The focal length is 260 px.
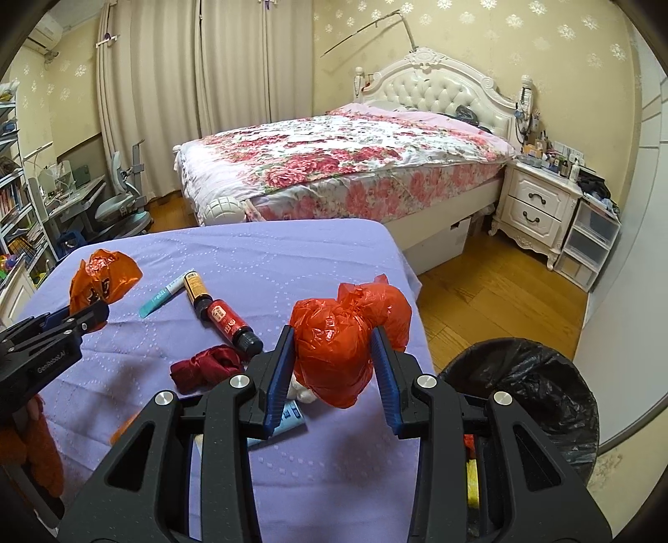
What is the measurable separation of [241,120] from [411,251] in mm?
2398

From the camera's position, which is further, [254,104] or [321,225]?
[254,104]

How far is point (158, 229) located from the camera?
1845 millimetres

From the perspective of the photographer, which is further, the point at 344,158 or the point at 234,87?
the point at 234,87

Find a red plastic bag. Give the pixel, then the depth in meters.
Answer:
(340, 342), 0.102 meters

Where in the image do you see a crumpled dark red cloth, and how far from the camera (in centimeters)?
(206, 368), 17.0 centimeters

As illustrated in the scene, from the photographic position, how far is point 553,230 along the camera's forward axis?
3.719 ft

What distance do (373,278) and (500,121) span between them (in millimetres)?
1960

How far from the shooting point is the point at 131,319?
24.0cm

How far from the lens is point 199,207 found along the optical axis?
54.5 cm

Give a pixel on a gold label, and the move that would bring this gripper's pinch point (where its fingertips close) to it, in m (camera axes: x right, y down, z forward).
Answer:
(196,288), offset (-0.153, -0.016, 0.125)

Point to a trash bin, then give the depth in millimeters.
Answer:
[538, 384], 248 millimeters

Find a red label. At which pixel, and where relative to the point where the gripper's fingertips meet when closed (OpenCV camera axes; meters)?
(227,323), offset (-0.098, 0.012, 0.086)

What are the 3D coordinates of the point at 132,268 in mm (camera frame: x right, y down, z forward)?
(-184, -1, 182)

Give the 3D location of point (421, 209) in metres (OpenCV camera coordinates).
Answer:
(0.333, -0.232, 0.938)

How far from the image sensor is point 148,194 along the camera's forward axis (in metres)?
2.122

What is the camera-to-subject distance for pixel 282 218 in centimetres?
60.6

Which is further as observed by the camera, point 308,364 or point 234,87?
point 234,87

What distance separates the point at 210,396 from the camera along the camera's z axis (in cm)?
6.5

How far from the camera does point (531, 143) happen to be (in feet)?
4.171

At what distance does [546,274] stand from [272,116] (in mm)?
3017

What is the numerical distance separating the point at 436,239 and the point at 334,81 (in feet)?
8.852
